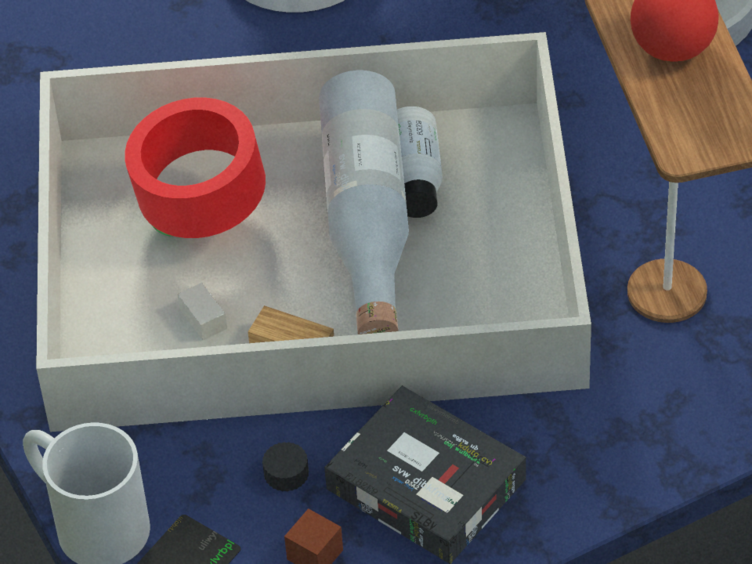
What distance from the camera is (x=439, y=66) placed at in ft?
7.213

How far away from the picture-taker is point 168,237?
7.091 ft

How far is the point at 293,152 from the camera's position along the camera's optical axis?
7.266 ft

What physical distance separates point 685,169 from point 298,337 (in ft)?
1.166

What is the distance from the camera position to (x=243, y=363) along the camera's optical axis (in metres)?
2.001

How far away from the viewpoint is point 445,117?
2232mm

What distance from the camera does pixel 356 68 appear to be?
2.194m

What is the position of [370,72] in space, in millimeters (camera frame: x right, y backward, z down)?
(-4, -2152, -163)

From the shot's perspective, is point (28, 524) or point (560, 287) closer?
point (560, 287)

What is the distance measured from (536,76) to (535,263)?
0.569 ft

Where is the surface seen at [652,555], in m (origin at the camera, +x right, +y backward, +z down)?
(0.282, -2.827, 0.279)

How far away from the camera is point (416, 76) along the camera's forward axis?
2205 millimetres

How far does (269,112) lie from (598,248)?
11.55 inches

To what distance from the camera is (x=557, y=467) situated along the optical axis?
2.006m

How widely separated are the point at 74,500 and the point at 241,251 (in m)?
0.316

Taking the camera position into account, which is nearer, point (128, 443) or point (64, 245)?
point (128, 443)

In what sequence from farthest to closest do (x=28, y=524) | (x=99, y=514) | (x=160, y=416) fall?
(x=28, y=524), (x=160, y=416), (x=99, y=514)

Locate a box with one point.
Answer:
[425, 474]

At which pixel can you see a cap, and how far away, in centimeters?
[285,466], 199.7 centimeters
